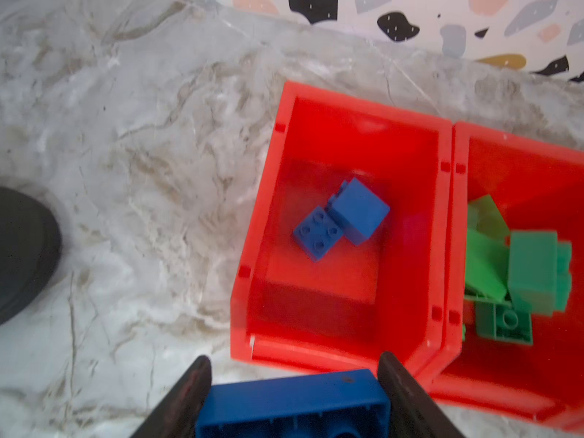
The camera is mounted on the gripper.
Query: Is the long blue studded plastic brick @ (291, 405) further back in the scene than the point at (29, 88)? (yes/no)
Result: no
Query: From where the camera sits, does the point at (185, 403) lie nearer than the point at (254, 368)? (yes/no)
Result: yes
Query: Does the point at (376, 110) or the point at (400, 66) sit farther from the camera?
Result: point at (400, 66)
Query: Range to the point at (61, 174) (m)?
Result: 0.226
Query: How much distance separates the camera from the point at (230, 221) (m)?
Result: 0.224
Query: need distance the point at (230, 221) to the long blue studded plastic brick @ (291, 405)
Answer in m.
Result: 0.169
